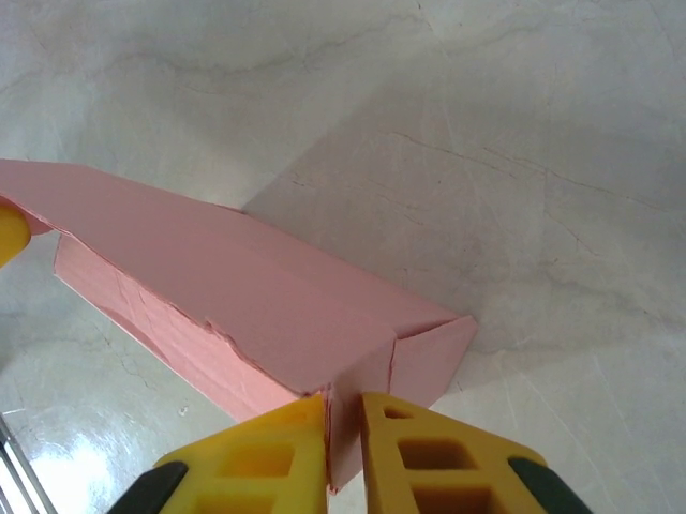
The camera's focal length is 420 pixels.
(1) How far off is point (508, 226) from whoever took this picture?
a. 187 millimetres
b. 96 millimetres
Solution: a.
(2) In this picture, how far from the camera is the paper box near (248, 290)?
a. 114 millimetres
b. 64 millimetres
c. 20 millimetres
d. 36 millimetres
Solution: a.
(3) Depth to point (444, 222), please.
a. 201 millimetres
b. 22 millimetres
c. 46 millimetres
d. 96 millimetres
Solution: a.
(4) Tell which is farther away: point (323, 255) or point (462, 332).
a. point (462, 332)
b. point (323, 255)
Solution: b.
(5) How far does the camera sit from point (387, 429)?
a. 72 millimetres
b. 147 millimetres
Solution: a.
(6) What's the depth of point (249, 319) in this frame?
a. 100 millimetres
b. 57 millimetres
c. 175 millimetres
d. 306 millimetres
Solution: a.
